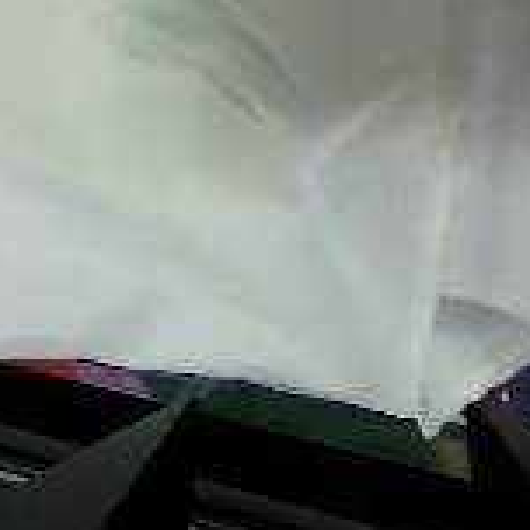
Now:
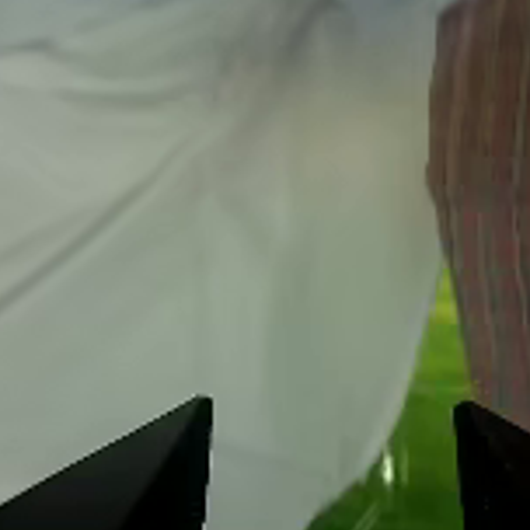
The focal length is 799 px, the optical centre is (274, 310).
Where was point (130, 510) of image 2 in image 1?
on the gripper
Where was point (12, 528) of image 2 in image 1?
on the gripper
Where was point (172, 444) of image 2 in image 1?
on the gripper
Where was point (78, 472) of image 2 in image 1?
on the gripper
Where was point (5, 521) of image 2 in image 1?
on the gripper
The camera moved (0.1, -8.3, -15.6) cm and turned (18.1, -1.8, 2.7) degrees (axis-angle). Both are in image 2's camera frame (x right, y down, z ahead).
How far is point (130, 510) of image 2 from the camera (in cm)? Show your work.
Match in image 1: it moves with the camera, so can't triangulate
Depth by eye ≈ 12.5 cm
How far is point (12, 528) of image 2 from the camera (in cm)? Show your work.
Match in image 1: it moves with the camera, so can't triangulate
Depth by eye ≈ 11.1 cm
